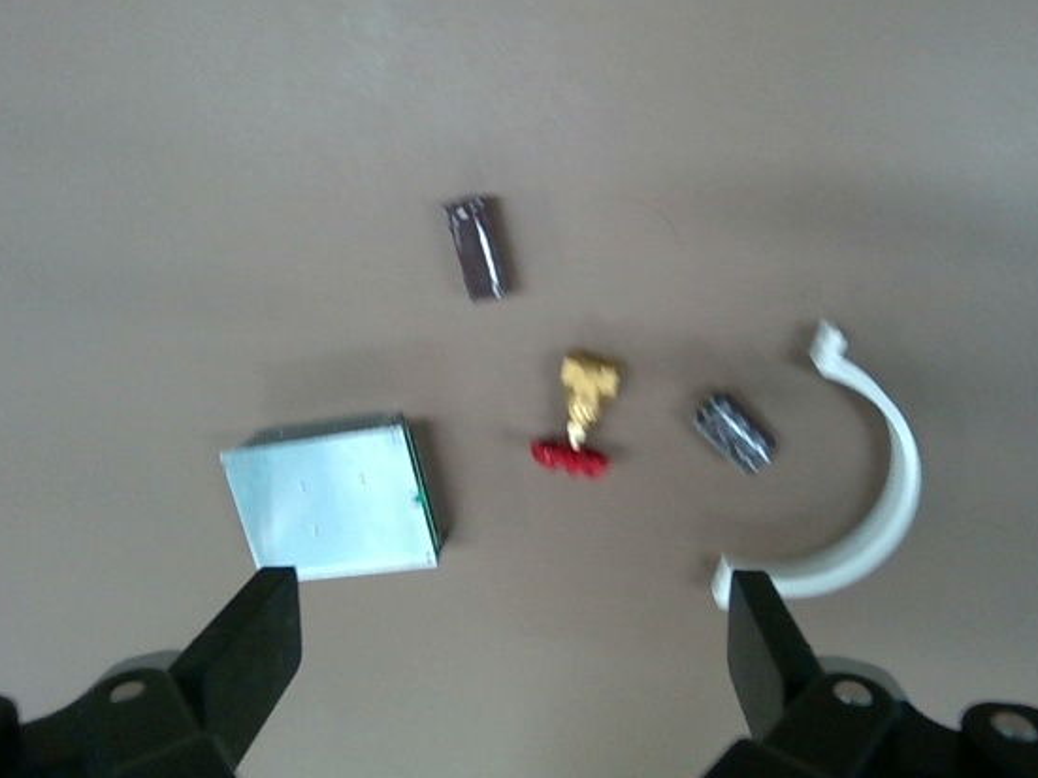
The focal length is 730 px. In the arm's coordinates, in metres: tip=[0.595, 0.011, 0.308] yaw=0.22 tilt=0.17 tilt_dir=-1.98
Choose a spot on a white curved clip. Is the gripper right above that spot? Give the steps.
White curved clip: pixel (831, 569)
Where the gripper would land: (593, 321)
Error right in the picture ≈ 0.155 m
Error up in the picture ≈ -0.162 m
Picture right, in the arm's axes = (cos(yaw), sin(yaw)) = (cos(0.22), sin(0.22)) = (0.976, 0.218)
Picture up, in the arm's axes = (-sin(yaw), cos(yaw)) = (-0.218, 0.976)
Move = error right * picture right + error up * picture up = 0.155 * (0.976, 0.218) + (-0.162) * (-0.218, 0.976) = (0.187, -0.124) m
Goal = tip + move = (0.595, 0.011) + (0.187, -0.124) = (0.782, -0.113) m
Distance to move = sqrt(0.187^2 + (-0.124)^2) = 0.224 m
Lined up (within 0.02 m)? 0.224 >= 0.02, so no
